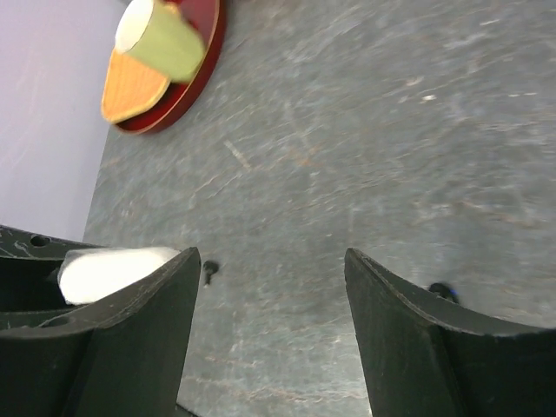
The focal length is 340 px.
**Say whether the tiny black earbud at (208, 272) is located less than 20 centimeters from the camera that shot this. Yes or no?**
no

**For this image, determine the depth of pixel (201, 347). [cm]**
Pixel (201, 347) sits about 40.2 centimeters away.

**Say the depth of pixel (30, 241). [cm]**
Its depth is about 18.7 centimeters.

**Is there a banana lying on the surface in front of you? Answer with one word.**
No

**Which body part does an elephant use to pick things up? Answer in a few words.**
Its trunk

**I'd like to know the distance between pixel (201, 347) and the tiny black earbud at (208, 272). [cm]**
~8.9 centimeters

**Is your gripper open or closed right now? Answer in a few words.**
It is open

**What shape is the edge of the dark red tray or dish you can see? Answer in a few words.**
Curved, like a circle

